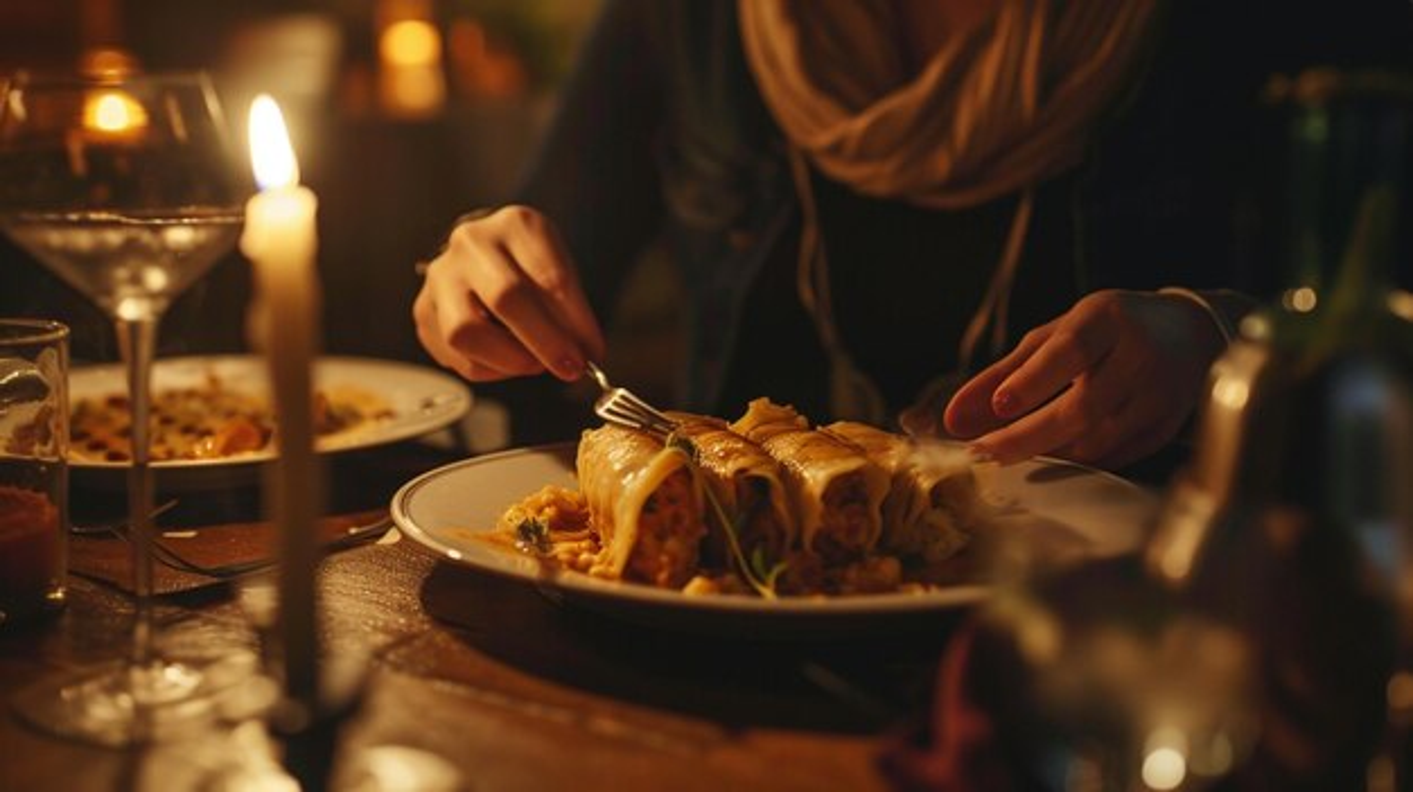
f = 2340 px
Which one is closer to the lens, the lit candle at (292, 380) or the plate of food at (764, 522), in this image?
the lit candle

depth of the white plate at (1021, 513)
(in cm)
90.1 cm

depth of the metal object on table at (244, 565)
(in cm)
88.9 cm

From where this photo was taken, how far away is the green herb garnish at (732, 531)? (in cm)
84.2 cm

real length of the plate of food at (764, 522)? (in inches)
10.9 in

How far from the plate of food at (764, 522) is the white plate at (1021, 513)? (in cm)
10.9 cm

